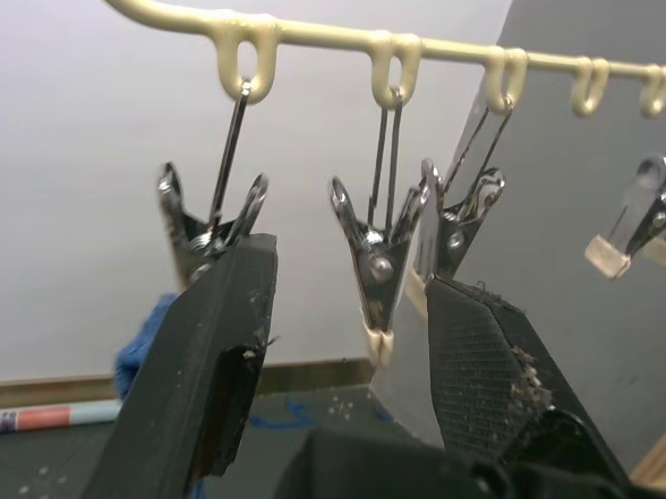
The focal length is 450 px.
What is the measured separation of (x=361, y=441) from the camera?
0.048m

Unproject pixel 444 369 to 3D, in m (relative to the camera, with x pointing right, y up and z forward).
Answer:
(0.022, -0.024, 0.089)

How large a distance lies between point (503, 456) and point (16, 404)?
95.8cm

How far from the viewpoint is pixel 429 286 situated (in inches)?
4.14

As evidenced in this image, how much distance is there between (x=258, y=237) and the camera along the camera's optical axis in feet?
0.319

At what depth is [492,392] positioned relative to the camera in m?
0.072

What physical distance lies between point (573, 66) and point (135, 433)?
0.233 meters

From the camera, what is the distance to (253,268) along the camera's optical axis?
0.081 meters

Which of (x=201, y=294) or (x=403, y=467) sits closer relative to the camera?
(x=403, y=467)

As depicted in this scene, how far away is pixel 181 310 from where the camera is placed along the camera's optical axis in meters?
0.072

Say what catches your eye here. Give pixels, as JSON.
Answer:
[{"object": "clip", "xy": [378, 270]}]

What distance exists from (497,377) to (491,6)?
80.4 centimetres

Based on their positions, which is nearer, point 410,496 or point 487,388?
point 410,496

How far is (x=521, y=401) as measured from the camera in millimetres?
66

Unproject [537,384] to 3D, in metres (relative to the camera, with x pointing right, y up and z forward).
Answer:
(0.030, -0.020, 0.066)

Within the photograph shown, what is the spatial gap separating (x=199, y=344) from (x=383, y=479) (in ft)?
0.106

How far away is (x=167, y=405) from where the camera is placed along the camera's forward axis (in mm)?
56
